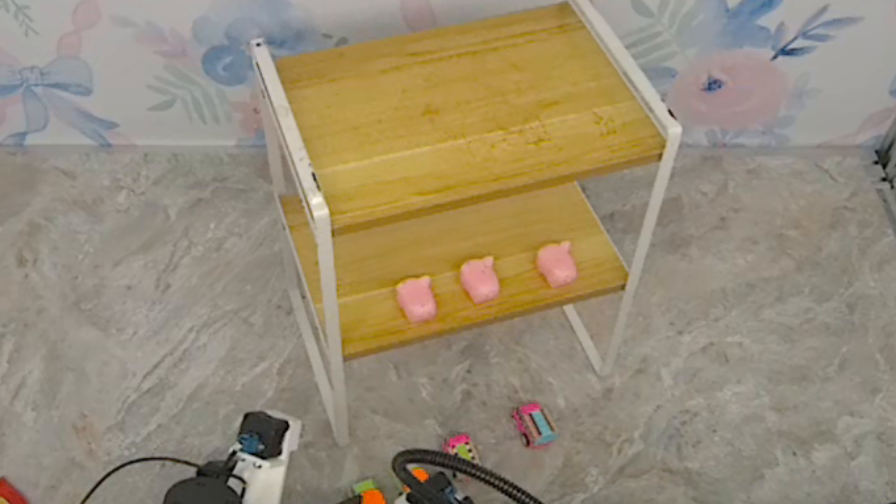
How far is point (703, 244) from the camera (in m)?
1.140
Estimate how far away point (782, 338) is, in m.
1.060
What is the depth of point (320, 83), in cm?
81.6
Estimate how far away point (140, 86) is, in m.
1.188
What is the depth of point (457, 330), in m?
0.867
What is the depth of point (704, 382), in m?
1.027
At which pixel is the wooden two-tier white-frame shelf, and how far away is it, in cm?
(434, 180), 74.9 cm
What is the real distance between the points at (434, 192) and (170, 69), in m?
0.546
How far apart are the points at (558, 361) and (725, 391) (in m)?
0.172
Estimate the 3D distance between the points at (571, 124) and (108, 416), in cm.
54.8
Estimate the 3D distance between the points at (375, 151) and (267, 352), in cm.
35.2
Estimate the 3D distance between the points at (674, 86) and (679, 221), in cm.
16.6
